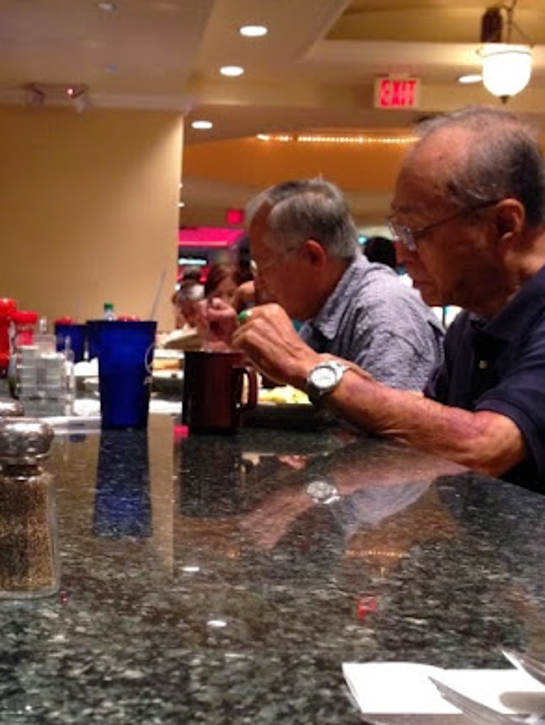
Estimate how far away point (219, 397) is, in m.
1.780
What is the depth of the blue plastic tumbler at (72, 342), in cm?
327.0
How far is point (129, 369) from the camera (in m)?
1.822
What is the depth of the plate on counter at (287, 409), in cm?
197.6
